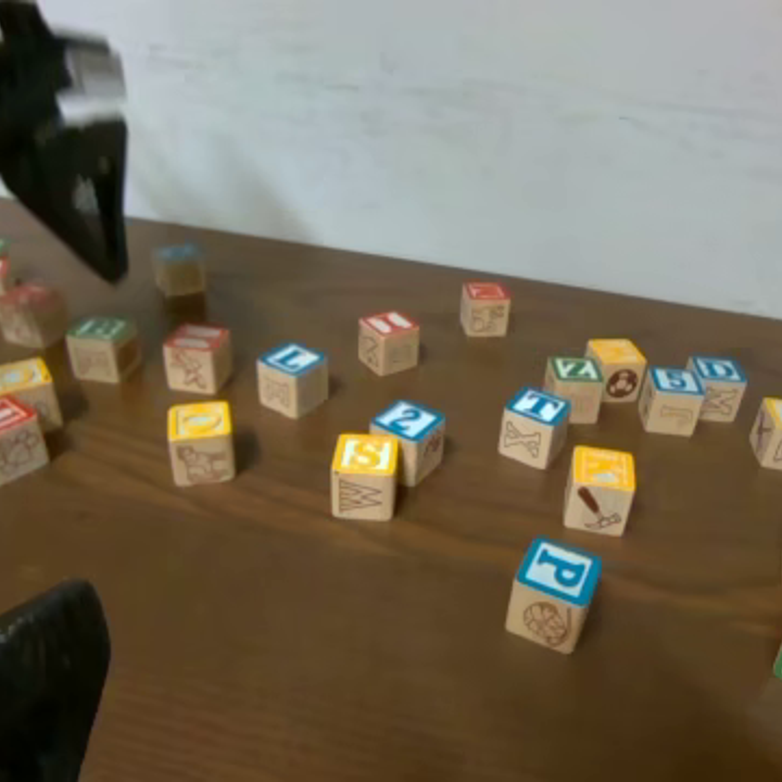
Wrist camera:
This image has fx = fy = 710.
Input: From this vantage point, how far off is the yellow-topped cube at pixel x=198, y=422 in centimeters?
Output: 35.4 centimetres
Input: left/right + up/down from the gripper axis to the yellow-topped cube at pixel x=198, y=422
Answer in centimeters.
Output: 13.1 centimetres left, 9.1 centimetres down
